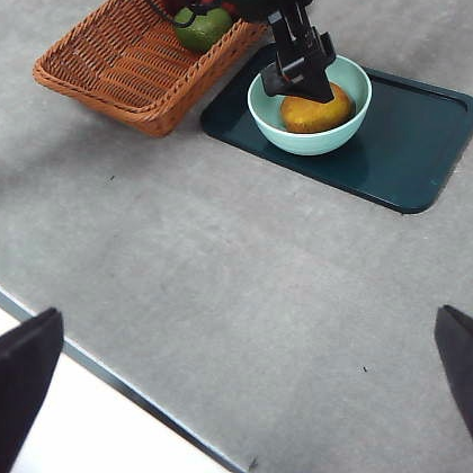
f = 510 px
Input: Which way to the mint-teal bowl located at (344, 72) from the tool tip, left or right?
Output: Right.
Input: Checking: how far is the mint-teal bowl from my camera right now? Roughly is fine.
Output: Around 51 cm.
